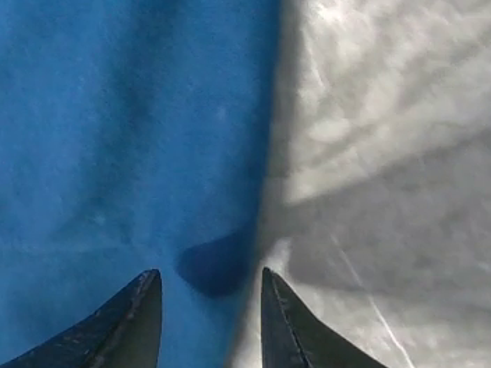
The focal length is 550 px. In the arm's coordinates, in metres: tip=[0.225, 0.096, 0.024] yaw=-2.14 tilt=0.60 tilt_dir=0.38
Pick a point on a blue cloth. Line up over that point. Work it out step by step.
Blue cloth: pixel (29, 126)
Where the gripper would land: (232, 261)
Gap right in the image ≈ -0.072 m
Gap up in the image ≈ 0.029 m
Image right, in the arm's axes = (cos(yaw), sin(yaw)) = (cos(-2.14), sin(-2.14)) = (-0.539, -0.842)
Image up, in the arm's axes = (-sin(yaw), cos(yaw)) = (0.842, -0.539)
Move = gap right * image right + gap up * image up = -0.072 * (-0.539, -0.842) + 0.029 * (0.842, -0.539) = (0.063, 0.045) m
Target = tip + move = (0.225, 0.096) + (0.063, 0.045) = (0.288, 0.141) m
Length of the move = sqrt(0.063^2 + 0.045^2) = 0.077 m
Already lined up (within 0.02 m)? 0.077 >= 0.02, so no
